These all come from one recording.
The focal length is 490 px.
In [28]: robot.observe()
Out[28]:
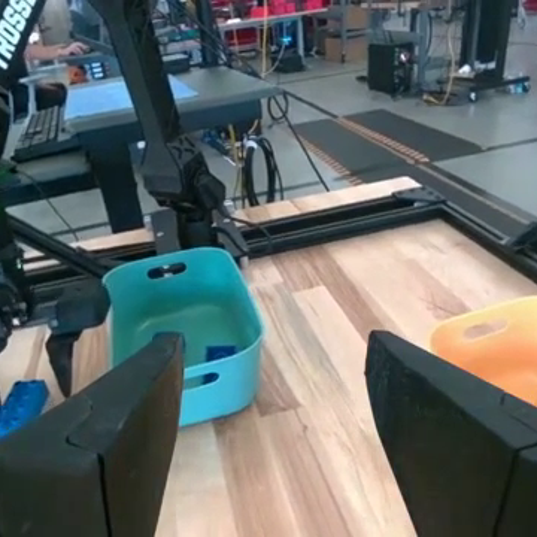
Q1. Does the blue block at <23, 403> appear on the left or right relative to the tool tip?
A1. left

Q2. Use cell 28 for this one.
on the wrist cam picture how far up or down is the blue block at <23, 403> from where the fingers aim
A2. down 8 in

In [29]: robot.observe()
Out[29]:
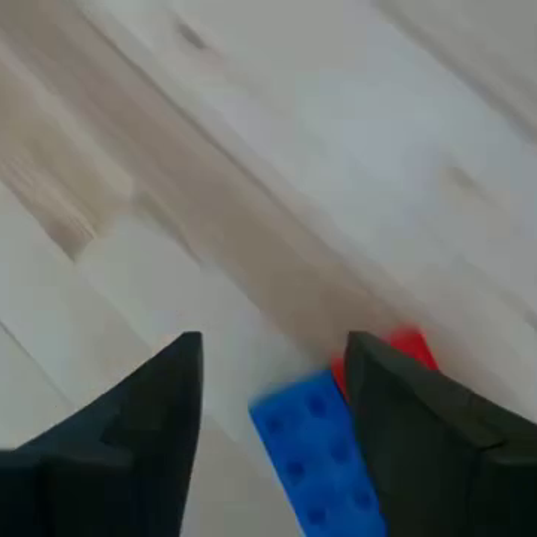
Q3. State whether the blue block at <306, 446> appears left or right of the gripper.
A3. right

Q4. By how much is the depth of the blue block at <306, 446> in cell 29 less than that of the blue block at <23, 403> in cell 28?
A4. 11 in

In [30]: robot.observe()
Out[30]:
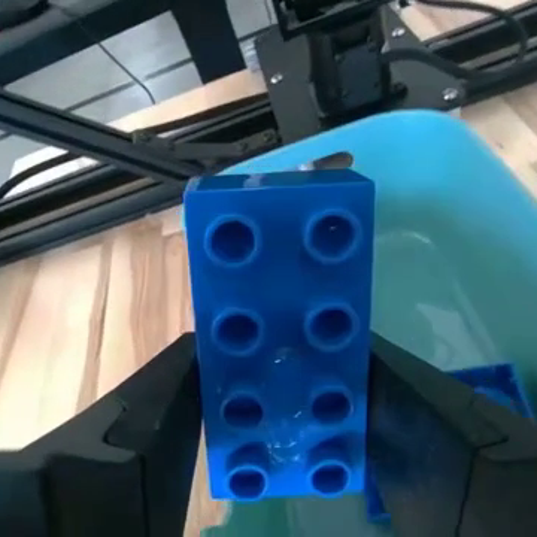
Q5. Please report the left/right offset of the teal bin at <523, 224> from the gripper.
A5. right 4 in

